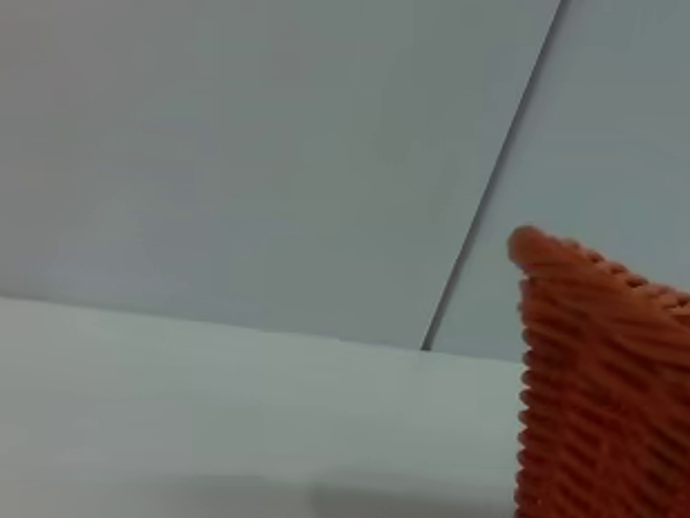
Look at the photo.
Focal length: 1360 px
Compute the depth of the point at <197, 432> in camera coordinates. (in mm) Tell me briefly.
Along the camera's viewing axis, the point at <197, 432> is 495 mm out.
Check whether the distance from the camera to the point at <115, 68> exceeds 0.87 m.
no
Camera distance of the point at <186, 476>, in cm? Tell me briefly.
Measured from the camera, the point at <186, 476> is 46.0 cm away.
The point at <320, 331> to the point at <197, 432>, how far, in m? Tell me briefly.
Taking depth into account, the point at <320, 331> and the point at <197, 432> are 0.131 m apart.
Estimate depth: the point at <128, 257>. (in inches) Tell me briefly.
Measured from the camera, the point at <128, 257> is 21.9 in away.
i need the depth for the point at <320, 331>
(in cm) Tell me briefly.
The point at <320, 331> sits 61.5 cm from the camera.
